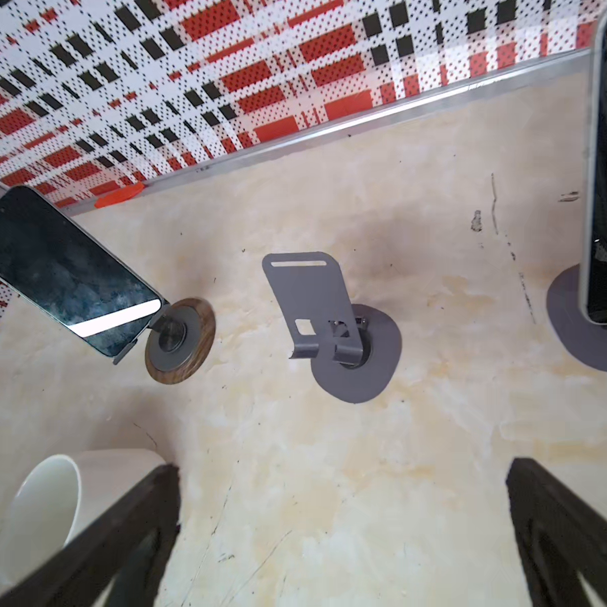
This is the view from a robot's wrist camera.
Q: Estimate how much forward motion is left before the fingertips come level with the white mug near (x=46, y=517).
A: 4.4 inches
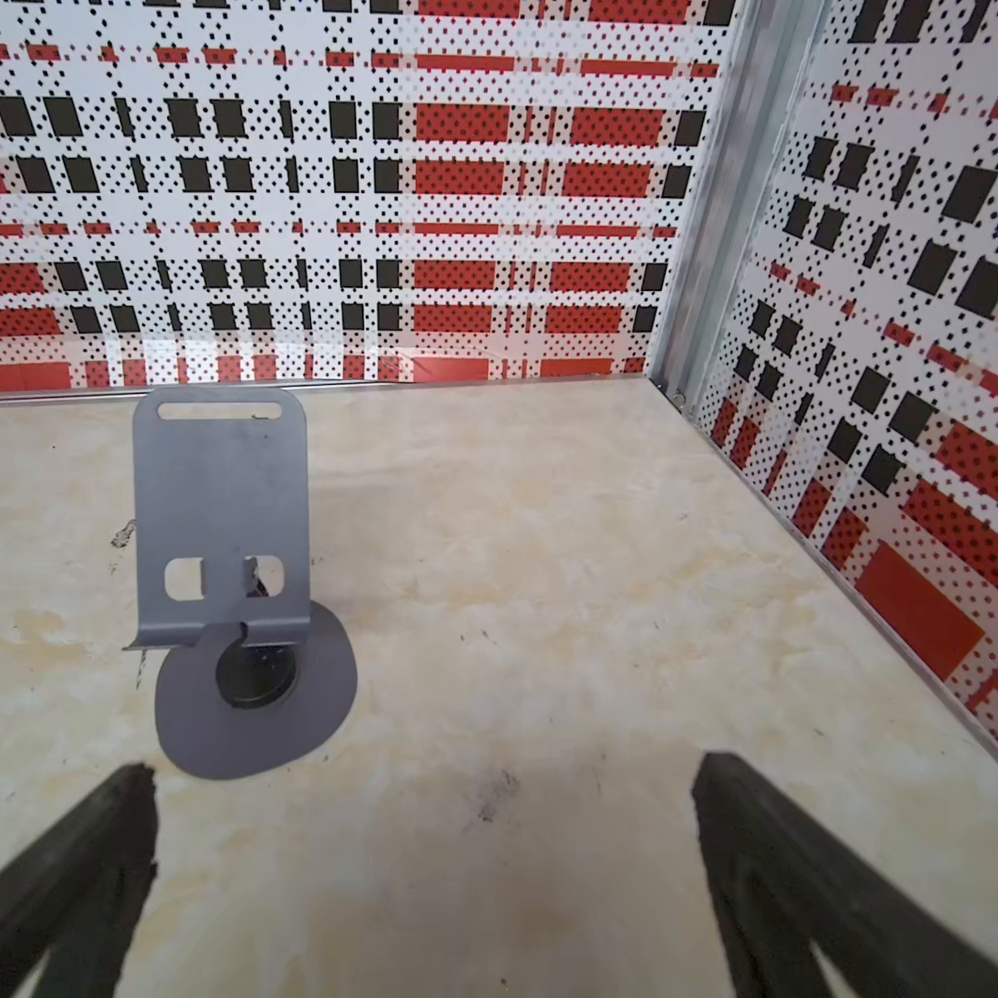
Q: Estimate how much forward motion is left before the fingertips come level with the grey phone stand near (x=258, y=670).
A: 4.7 inches
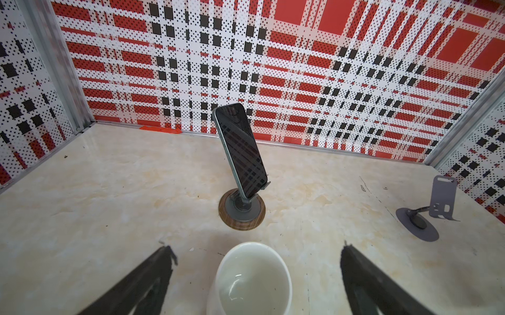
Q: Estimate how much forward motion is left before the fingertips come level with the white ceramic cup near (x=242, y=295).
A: 2.9 inches
